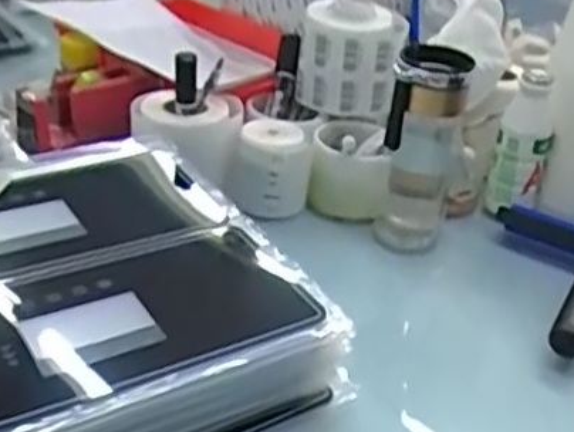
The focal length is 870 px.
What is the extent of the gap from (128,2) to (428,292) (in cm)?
54.1

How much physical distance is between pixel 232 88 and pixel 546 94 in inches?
12.11

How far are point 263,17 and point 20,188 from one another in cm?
46.4

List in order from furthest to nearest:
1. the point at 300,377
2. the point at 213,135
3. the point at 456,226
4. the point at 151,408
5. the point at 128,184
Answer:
the point at 456,226
the point at 213,135
the point at 128,184
the point at 300,377
the point at 151,408

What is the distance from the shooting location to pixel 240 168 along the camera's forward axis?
81.5 cm

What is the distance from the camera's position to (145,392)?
0.517 meters

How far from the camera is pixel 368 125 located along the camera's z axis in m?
0.866

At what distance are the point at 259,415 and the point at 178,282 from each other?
0.456 feet

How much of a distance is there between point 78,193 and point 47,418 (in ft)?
0.825

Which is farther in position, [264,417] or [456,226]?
[456,226]

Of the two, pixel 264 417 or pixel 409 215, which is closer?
pixel 264 417

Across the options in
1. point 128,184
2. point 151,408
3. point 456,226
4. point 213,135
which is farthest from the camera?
point 456,226

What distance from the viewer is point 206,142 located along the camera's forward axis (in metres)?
0.798

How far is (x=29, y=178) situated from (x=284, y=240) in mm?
254

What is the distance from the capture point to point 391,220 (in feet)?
2.626

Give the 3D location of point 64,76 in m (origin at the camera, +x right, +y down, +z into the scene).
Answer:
(-0.227, -0.143, 0.894)

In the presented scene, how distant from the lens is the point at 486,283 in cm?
91.8

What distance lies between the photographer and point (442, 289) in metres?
0.923

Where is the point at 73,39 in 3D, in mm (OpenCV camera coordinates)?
(-227, -188, 925)

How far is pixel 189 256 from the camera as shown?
0.672 m

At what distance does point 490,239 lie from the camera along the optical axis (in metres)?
0.870

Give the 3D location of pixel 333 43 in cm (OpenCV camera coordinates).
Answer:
(4.5, -16.7, 83.1)

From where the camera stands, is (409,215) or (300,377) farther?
(409,215)
